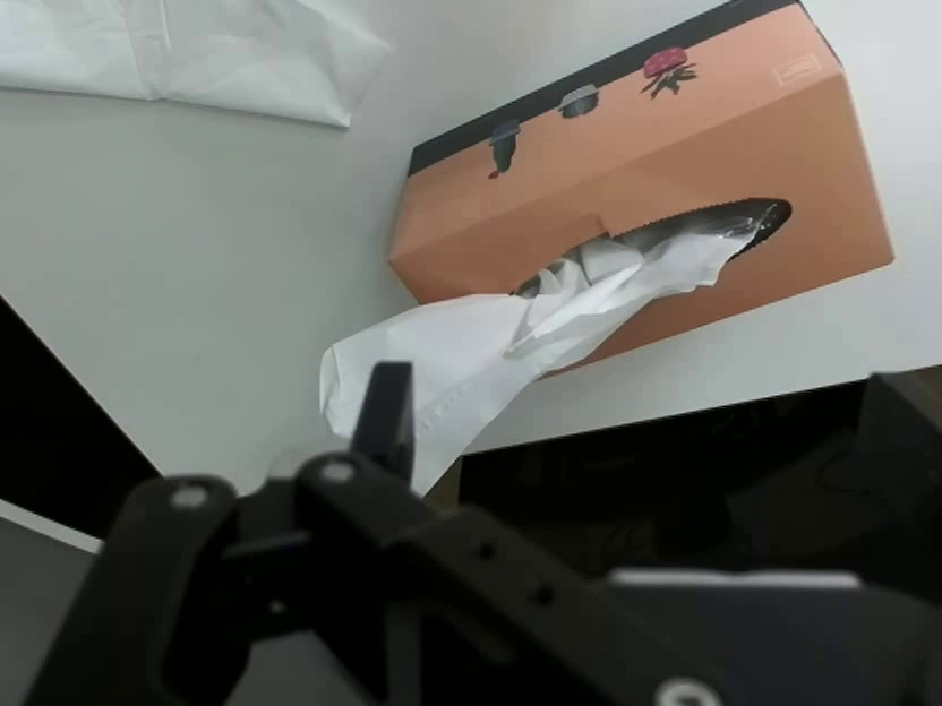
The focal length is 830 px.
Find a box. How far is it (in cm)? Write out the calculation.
Location: (703, 121)
Endpoints: (393, 267), (853, 115)
Span in the image = √((853 - 393)² + (267 - 115)²) = 484 px
Real span ≈ 23.0 cm
Distance = focal length · real span / span in the image = 830 · 23.0 / 484 = 39.4 cm
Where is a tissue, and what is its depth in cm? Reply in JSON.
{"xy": [130, 6], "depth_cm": 47.5}
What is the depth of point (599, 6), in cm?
46.6
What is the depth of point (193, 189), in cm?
56.0
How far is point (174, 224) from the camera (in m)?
0.580
